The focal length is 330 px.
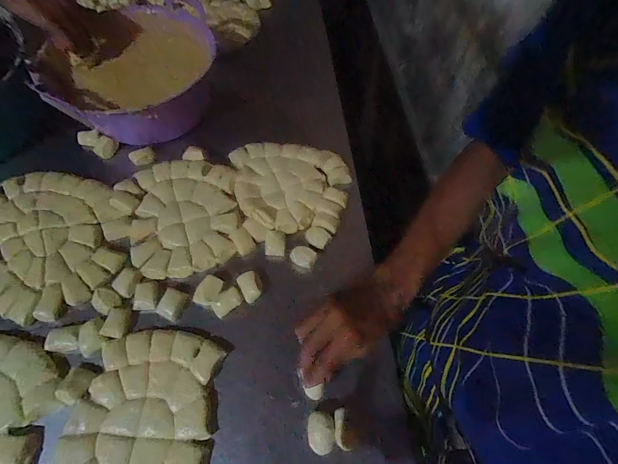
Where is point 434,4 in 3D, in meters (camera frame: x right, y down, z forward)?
(0.400, -0.723, 1.053)

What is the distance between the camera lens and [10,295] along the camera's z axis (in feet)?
1.472

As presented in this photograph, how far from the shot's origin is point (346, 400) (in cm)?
41.9

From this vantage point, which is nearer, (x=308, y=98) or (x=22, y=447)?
(x=22, y=447)

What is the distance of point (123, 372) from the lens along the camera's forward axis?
41.2 centimetres

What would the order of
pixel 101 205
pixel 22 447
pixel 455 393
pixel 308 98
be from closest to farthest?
pixel 455 393 < pixel 22 447 < pixel 101 205 < pixel 308 98

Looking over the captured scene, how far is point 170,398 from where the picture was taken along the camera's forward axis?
1.310 ft

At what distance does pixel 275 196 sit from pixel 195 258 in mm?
159

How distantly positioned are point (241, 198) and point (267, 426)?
32.9cm

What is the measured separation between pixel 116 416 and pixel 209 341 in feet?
0.423

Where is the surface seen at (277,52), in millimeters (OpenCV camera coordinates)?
(-66, -374, 692)

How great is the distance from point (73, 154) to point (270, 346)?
698 mm

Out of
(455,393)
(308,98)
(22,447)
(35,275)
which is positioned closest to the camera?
(455,393)

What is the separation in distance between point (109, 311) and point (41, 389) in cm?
10.7

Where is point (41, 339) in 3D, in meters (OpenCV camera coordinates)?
(-0.352, 0.141, 0.436)

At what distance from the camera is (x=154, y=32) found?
621 mm

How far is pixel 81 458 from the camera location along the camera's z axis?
1.206 feet

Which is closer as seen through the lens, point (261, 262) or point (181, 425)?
point (181, 425)

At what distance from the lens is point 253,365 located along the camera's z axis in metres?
0.436

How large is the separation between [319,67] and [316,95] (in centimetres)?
7.3

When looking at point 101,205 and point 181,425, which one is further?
point 101,205

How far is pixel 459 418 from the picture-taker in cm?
30.9

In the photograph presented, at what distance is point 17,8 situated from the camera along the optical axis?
19.03 inches
